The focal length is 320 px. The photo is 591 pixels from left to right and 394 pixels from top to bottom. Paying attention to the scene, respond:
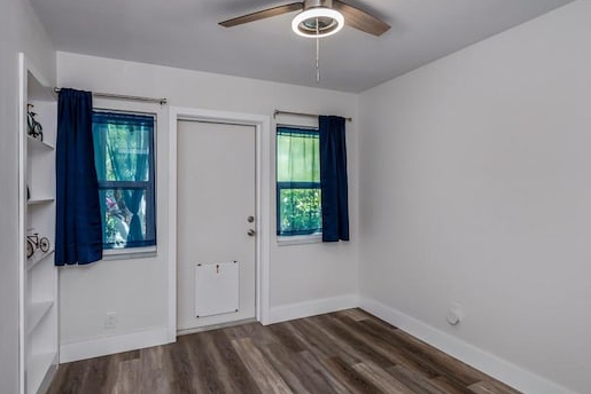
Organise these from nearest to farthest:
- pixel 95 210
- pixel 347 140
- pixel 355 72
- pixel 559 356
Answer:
pixel 559 356
pixel 95 210
pixel 355 72
pixel 347 140

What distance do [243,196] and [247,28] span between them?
5.26 feet

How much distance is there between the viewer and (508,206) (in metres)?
2.33

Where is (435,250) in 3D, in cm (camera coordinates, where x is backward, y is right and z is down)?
(-286, 121, 46)

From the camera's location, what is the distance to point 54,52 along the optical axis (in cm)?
241

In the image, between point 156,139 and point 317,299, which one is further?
point 317,299

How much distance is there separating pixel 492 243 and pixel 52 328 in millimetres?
3361

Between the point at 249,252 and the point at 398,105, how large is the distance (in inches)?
82.6

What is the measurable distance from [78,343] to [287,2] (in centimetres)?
295

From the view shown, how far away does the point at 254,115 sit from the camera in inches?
125

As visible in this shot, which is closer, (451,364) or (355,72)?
(451,364)

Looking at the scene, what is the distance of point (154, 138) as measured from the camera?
2.79m

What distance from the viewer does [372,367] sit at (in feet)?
8.24

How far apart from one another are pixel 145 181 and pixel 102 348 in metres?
1.42

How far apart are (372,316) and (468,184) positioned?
173 cm

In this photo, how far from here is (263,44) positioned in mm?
2431

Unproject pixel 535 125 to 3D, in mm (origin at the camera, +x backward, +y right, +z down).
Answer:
(-2172, 1556, -468)

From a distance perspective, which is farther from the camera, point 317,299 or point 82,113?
point 317,299

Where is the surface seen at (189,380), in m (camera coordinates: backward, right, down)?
(-2.28, -0.76, 1.31)

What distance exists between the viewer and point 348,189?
12.1 feet

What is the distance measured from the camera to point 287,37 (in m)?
2.34

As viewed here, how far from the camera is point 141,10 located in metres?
1.95

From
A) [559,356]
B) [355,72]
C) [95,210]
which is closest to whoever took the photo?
[559,356]
